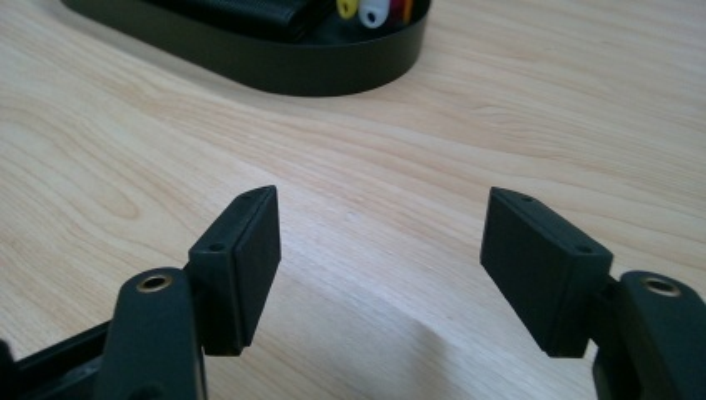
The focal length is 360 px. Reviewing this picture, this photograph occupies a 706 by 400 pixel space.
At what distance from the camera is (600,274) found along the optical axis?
0.069 meters

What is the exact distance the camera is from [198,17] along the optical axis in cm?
23.4

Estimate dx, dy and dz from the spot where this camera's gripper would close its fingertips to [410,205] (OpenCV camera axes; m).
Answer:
(0.016, -0.004, 0.045)

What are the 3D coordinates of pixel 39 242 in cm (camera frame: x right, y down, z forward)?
(-11.8, 1.6, 13.5)

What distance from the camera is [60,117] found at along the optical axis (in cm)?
18.0

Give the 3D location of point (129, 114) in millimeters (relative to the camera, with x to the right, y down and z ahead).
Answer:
(-114, -44, 184)

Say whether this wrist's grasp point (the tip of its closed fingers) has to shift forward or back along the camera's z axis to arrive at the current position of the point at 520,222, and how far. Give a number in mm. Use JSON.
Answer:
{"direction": "back", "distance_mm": 28}

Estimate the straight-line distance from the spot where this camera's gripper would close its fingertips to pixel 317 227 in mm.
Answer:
42

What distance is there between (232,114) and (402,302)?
0.425 feet

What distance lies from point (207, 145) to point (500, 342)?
0.492 ft

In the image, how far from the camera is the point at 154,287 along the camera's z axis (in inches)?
2.62

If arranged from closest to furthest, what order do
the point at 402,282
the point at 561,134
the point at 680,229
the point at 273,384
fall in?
the point at 273,384, the point at 402,282, the point at 680,229, the point at 561,134

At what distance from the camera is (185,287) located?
64mm

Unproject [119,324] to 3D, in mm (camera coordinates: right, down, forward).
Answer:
(-36, 19, 56)

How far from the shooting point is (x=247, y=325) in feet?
0.243

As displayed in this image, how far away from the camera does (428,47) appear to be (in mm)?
249

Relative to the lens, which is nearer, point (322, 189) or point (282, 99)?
point (322, 189)

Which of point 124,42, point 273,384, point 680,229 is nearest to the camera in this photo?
point 273,384

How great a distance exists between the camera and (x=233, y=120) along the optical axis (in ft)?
0.611

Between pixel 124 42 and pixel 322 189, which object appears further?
pixel 124 42

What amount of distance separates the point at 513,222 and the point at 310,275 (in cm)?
7.5

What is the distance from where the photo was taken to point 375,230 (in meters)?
0.148

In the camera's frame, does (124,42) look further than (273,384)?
Yes

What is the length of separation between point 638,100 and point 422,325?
21.2 cm

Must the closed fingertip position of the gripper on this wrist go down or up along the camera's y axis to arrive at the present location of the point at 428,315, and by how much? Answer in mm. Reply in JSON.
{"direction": "down", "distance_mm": 34}

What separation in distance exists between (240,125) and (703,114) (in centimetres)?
27.2

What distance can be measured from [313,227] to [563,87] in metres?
0.189
